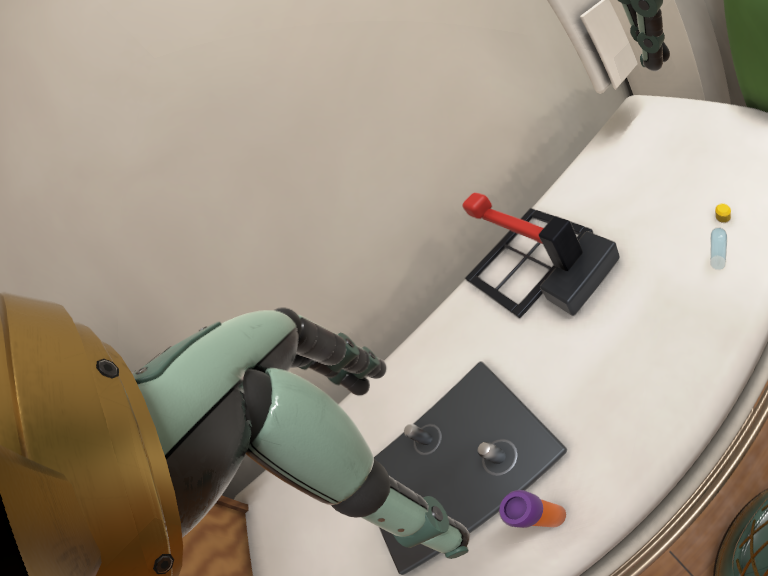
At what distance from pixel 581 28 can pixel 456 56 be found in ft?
0.711

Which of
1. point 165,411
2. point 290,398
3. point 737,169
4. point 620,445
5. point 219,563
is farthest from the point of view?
point 219,563

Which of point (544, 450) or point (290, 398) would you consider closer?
point (290, 398)

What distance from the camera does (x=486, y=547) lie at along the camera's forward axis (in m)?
0.249

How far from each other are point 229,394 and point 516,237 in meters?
0.501

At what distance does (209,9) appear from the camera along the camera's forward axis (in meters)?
0.325

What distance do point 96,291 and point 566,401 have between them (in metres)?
0.681

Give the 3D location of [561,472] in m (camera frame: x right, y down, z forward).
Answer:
(0.165, 0.172, 0.254)

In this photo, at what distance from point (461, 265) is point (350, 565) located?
0.535 meters

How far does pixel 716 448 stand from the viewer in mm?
214

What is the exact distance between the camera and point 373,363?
0.164 meters

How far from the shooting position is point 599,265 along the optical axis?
330 mm

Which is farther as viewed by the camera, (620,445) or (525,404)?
(525,404)

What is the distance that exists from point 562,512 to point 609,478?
0.052 meters

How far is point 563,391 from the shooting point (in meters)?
0.305

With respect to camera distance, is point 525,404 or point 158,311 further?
point 158,311

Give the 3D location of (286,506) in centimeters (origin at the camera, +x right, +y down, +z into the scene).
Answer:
(-15.6, 34.9, 45.0)

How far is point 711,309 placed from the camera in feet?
0.744

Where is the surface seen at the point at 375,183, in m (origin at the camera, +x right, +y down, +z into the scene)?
(-0.013, -0.166, 0.522)

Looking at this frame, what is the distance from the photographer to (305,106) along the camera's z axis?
43.9 centimetres

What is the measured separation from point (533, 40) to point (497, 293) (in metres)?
0.513

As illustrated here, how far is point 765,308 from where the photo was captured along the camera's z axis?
179 millimetres

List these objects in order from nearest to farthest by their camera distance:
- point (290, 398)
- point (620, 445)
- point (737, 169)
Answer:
point (290, 398) → point (620, 445) → point (737, 169)
